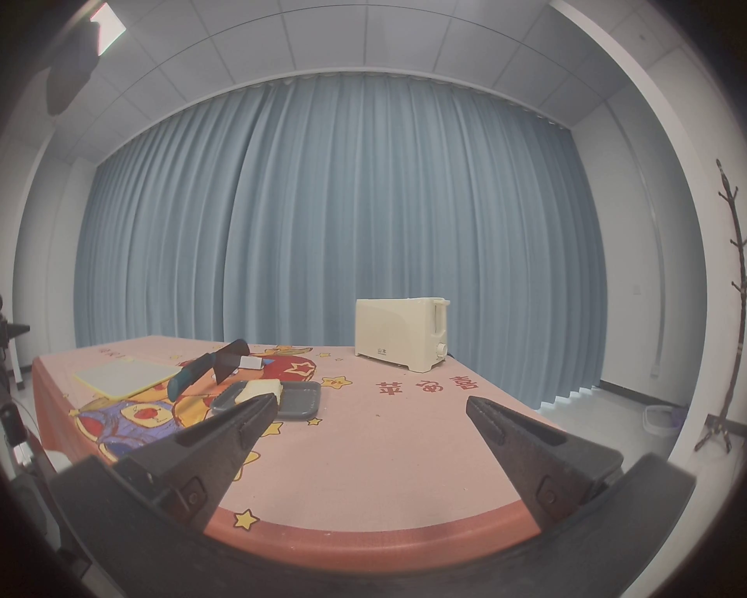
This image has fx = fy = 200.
Wider than 3 inches? I mean the toaster @ <395, 331>. Answer yes or no.
Yes.
depth from camera for the toaster @ <395, 331>
Approx. 17.5 inches.
Report the longest visible dimension of the toaster @ <395, 331>.
Approx. 9.1 inches.
